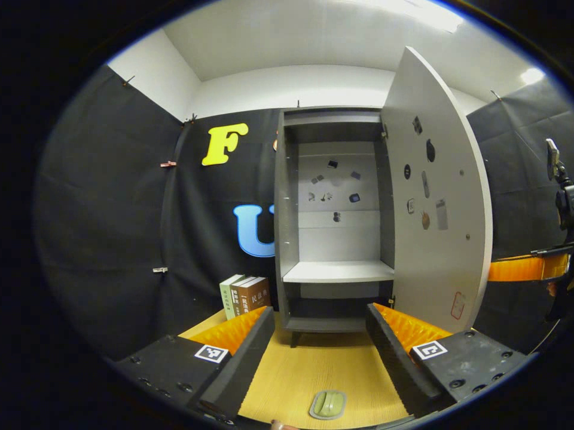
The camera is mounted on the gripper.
Which sits closer to the camera, the point at x=411, y=313 or the point at x=295, y=96, in this frame? Tell me briefly. The nearer one is the point at x=411, y=313.
Which sits closer to the camera, the point at x=338, y=241 or the point at x=187, y=175, in this frame? Tell me briefly. The nearer one is the point at x=338, y=241.
Which sits closer to the camera, the point at x=320, y=86 or the point at x=443, y=289, in this frame? Tell me briefly. The nearer one is the point at x=443, y=289.
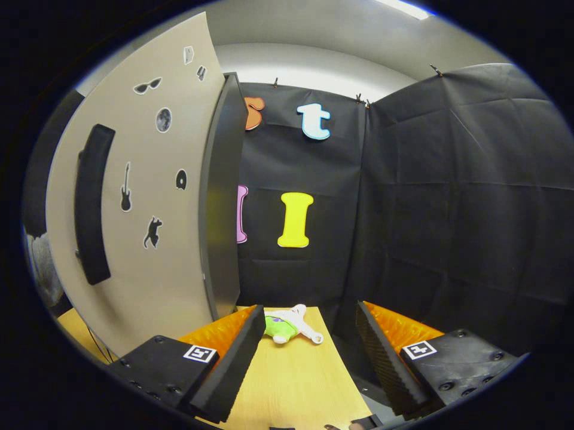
Which sits closer to the camera, the point at x=442, y=174 or the point at x=204, y=264, in this frame? Tell me briefly. The nearer one is the point at x=204, y=264.
Which sits closer to the camera, the point at x=408, y=307 or the point at x=333, y=331, in this frame? Tell me briefly. The nearer one is the point at x=408, y=307.
Which sits closer to the camera, the point at x=278, y=350 or the point at x=336, y=313, in this frame? Tell me briefly. The nearer one is the point at x=278, y=350.
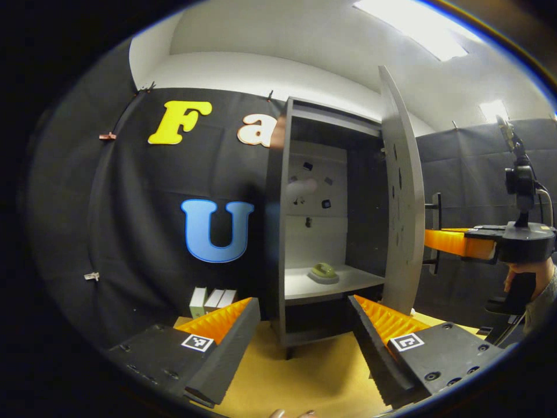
Which sits closer to the camera, the point at x=253, y=291 or the point at x=296, y=112, in this frame? Tell me briefly. The nearer one is the point at x=296, y=112.
Which sits closer to the camera, the point at x=308, y=101 or the point at x=313, y=301, in this frame? Tell me briefly. The nearer one is the point at x=308, y=101.
